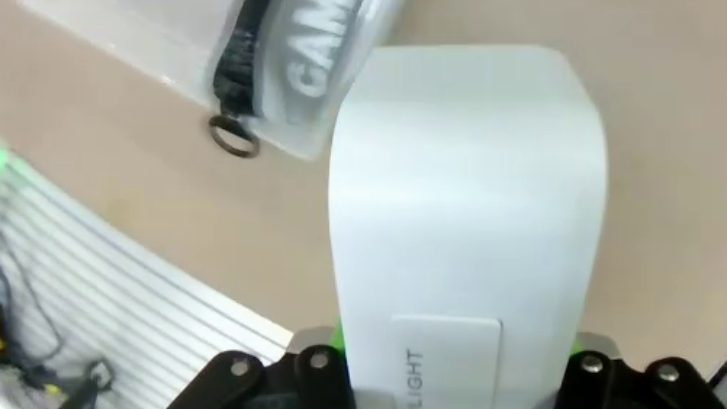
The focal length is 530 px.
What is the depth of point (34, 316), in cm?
63.4
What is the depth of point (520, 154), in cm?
8.8
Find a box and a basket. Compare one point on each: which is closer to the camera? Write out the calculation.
Box: at (466, 216), depth ≈ 8.8 cm
Basket: at (118, 28), depth ≈ 38.9 cm
Comparison: 8.8 < 38.9
Closer: box
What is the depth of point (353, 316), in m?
0.098
